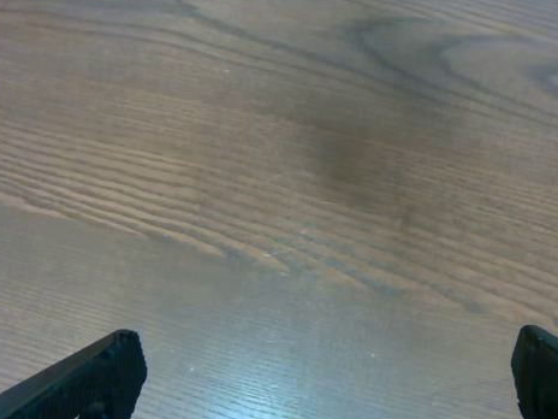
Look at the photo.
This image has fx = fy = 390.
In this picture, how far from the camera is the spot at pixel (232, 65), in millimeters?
408 millimeters
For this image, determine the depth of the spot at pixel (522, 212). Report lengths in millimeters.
344 millimeters
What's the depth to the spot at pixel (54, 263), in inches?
15.1 inches
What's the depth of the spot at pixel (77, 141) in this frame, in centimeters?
40.8 centimeters
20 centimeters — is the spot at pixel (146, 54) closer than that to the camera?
No
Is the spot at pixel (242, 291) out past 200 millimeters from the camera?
Yes
